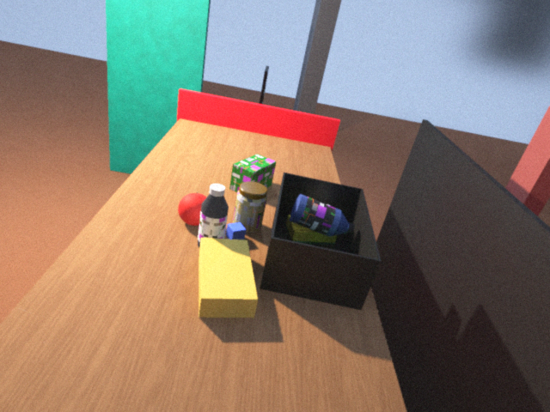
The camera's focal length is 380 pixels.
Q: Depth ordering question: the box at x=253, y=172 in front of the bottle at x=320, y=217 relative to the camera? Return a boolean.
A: false
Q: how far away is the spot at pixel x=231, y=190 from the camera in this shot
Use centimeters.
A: 106.5 centimetres
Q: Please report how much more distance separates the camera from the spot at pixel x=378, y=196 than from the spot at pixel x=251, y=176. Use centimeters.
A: 186.1 centimetres
